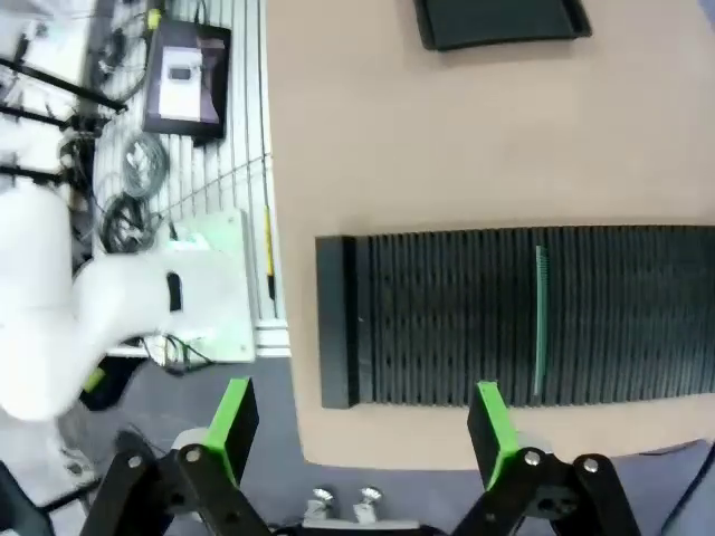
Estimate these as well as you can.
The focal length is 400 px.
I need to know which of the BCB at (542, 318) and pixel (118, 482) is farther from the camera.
the BCB at (542, 318)
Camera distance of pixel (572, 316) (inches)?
14 inches
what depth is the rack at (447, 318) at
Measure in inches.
15 inches
